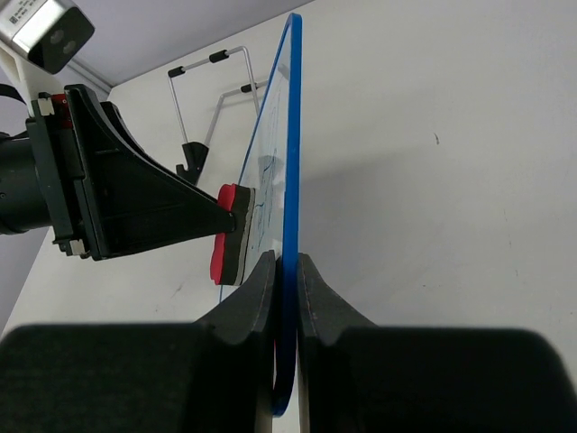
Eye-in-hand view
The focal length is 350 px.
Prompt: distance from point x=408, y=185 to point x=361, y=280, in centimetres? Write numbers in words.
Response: ten centimetres

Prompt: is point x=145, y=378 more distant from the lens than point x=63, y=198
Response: no

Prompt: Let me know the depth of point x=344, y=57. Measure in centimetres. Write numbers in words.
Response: forty-six centimetres

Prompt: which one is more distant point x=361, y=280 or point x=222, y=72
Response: point x=222, y=72

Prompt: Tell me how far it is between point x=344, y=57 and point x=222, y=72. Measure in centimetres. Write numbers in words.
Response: twenty-five centimetres

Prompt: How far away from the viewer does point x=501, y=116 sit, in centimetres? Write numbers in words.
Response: thirty-two centimetres

